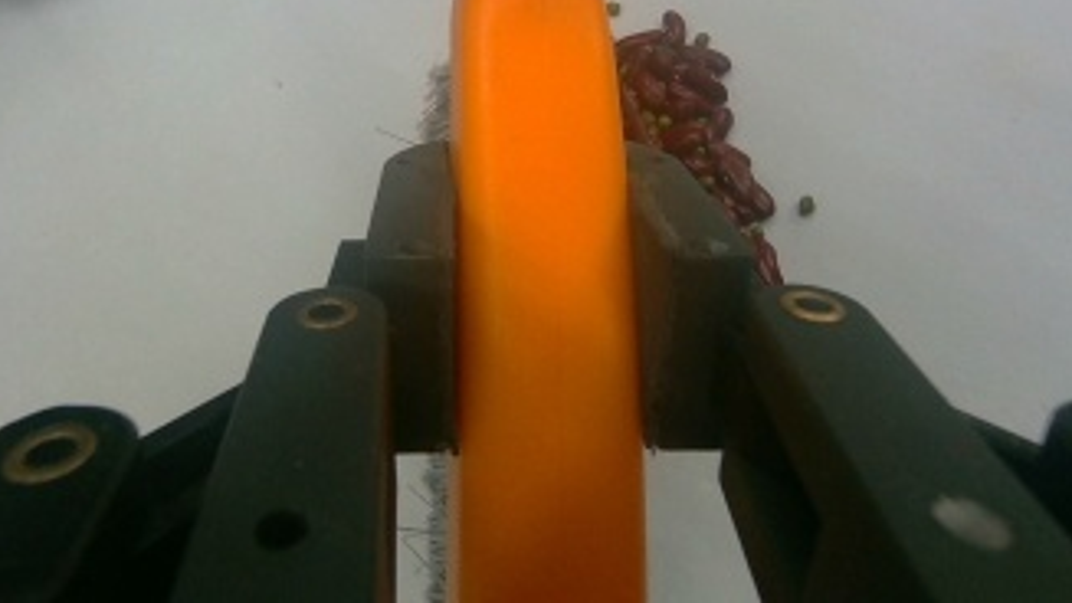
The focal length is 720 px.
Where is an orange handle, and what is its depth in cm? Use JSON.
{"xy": [549, 463], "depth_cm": 8.0}
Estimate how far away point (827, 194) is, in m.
0.206
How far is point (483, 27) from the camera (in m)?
0.080
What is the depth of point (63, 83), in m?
0.280
